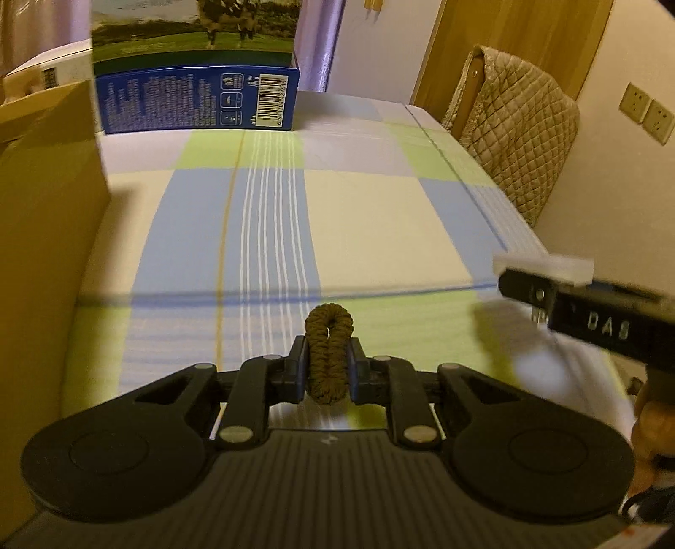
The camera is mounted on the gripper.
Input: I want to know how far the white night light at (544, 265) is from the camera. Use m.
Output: Approximately 0.155 m
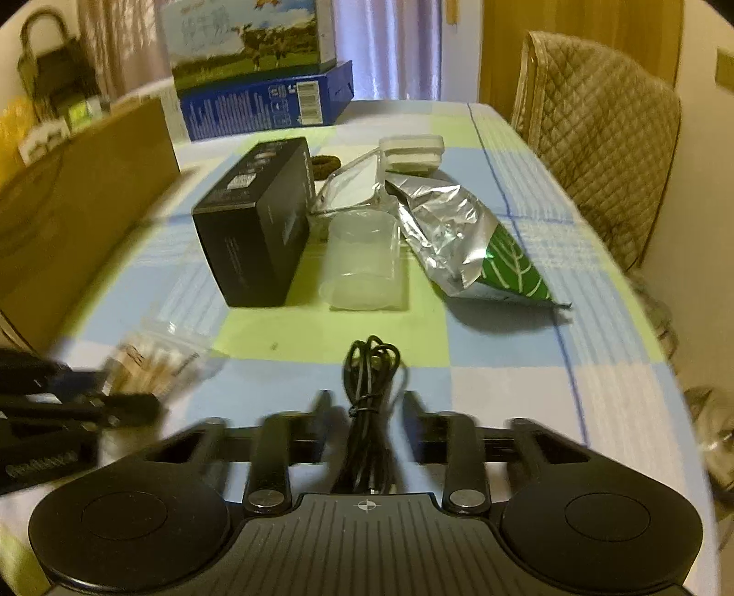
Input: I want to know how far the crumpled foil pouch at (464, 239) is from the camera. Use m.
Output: Approximately 0.216 m
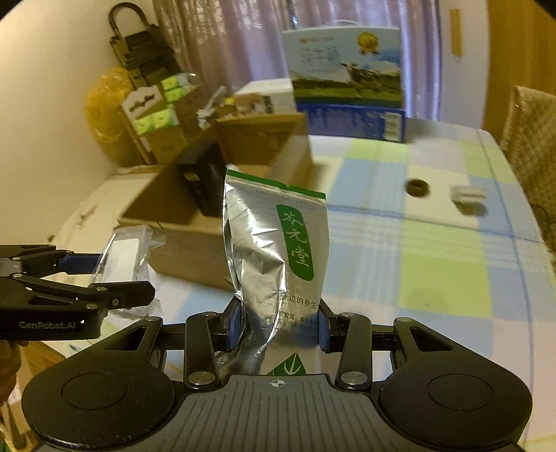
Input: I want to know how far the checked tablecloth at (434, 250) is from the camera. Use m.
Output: Approximately 0.352 m
